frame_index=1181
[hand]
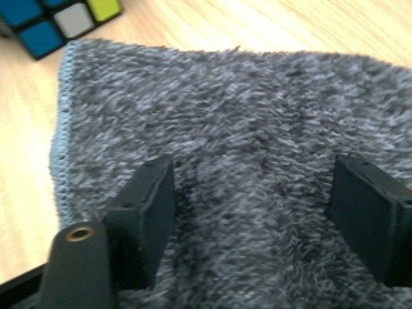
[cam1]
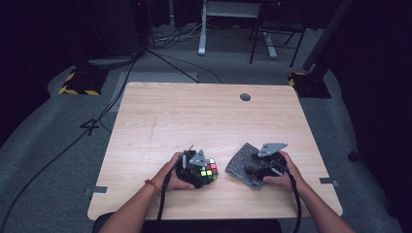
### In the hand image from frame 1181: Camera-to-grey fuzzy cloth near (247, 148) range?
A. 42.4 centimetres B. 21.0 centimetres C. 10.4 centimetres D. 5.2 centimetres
C.

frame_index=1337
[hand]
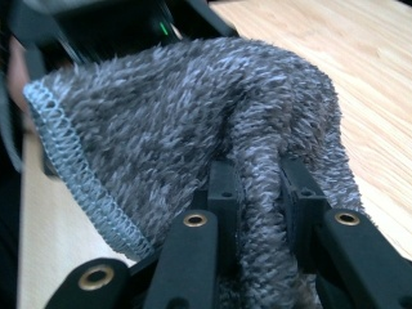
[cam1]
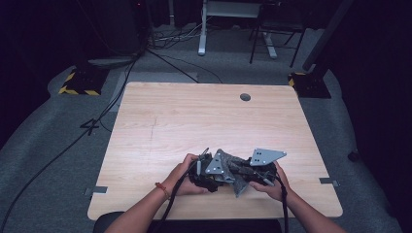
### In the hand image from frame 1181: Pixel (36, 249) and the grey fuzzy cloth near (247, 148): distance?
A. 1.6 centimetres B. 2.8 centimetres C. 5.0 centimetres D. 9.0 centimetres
D.

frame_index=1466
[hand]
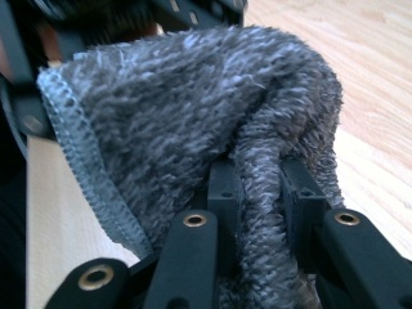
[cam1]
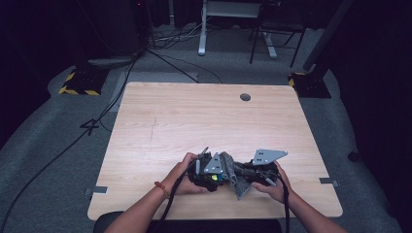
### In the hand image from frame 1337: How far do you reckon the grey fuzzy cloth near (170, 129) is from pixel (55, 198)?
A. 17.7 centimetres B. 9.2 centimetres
A.

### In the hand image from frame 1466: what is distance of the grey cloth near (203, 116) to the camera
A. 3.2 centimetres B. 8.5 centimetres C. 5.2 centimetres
B.

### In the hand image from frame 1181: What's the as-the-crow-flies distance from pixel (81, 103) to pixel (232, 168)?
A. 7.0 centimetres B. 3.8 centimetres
A.

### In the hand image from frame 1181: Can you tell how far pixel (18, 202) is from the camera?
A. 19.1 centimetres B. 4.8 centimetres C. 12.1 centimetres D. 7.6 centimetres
C.

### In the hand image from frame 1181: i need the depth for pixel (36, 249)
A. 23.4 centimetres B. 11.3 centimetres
B.

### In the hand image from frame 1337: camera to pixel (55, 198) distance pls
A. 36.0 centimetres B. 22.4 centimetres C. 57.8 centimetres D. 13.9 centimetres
B.

